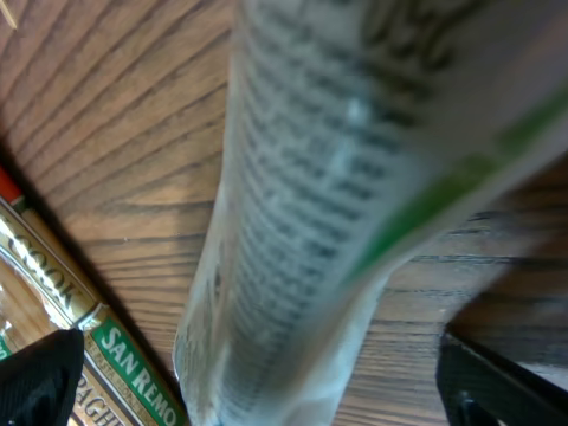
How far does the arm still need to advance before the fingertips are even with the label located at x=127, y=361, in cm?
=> 5.5
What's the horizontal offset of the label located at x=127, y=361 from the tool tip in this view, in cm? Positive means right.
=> -5.9
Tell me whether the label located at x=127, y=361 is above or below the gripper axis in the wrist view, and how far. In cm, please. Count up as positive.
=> -6.1
